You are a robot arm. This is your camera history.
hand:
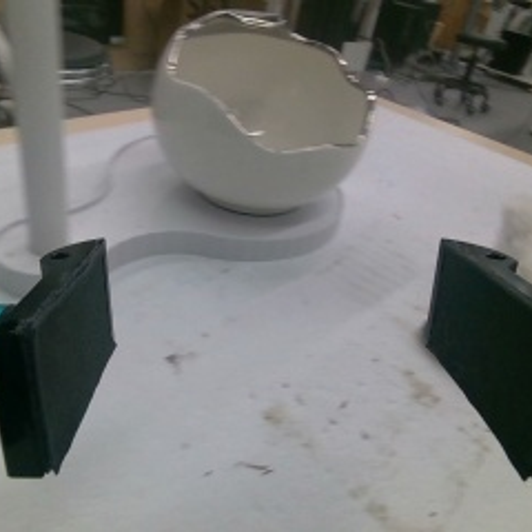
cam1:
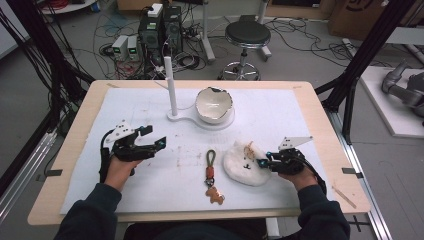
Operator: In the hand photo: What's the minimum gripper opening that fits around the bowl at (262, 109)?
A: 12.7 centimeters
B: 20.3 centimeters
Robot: A
